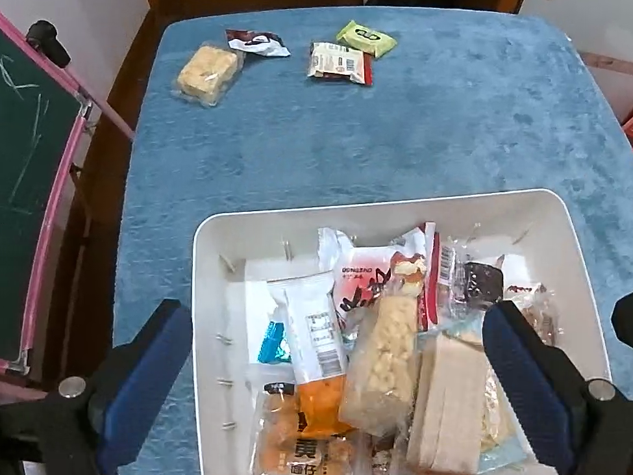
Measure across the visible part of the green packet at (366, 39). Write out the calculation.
Physical span ≈ 7.3 cm
Opposite edges: (341, 29), (390, 50)
Span in pixels = √((390 − 341)² + (50 − 29)²) = 53 px
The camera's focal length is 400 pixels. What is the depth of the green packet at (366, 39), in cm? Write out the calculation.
Distance from the camera = focal length × physical span / span in pixels = 400 × 7.3 / 53 = 55.1 cm
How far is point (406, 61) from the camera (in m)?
0.514
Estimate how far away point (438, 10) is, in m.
0.581
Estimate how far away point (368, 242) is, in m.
0.359
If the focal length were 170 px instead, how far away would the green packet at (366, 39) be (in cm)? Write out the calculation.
Distance from the camera = focal length × physical span / span in pixels = 170 × 7.3 / 53 = 23.4 cm
